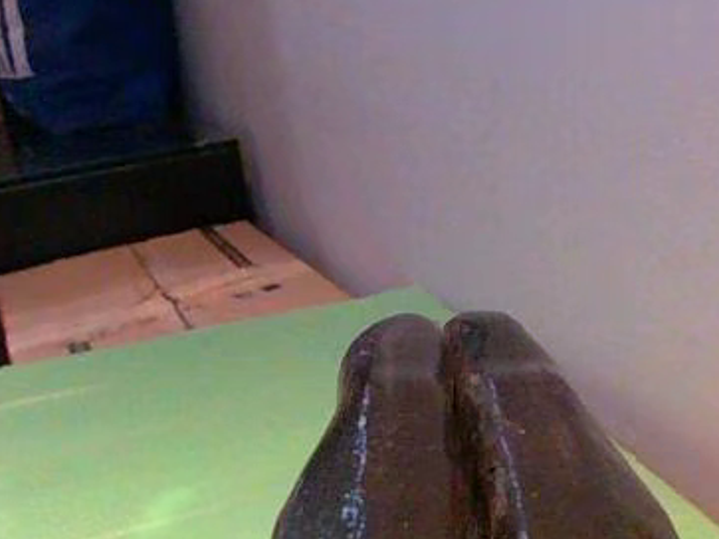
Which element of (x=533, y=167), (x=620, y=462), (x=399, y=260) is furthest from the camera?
(x=399, y=260)

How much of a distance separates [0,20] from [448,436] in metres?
1.198

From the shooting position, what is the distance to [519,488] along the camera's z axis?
6.4cm

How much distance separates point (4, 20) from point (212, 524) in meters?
0.916

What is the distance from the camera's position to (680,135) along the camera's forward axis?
398mm

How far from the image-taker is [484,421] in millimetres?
72

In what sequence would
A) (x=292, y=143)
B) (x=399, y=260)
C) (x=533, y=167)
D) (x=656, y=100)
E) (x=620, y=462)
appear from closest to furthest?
(x=620, y=462) < (x=656, y=100) < (x=533, y=167) < (x=399, y=260) < (x=292, y=143)

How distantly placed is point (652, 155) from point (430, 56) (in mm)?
222

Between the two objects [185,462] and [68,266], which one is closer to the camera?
[185,462]

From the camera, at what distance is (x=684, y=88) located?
15.31 inches

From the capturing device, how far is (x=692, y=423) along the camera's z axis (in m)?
0.436

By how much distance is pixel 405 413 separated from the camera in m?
0.072

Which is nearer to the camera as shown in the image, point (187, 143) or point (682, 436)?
point (682, 436)

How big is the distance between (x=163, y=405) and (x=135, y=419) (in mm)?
22

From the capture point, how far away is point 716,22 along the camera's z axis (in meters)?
0.364

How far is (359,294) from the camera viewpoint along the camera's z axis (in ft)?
2.683

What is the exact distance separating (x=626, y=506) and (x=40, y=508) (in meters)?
0.448

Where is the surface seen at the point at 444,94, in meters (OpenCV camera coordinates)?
(0.062, -0.128, 0.587)

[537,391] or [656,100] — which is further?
[656,100]

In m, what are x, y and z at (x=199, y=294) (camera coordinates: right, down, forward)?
(-0.168, 0.026, 0.841)

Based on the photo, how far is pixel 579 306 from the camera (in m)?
0.502

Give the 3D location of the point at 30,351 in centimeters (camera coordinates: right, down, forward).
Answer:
(-31.0, 7.8, 76.0)
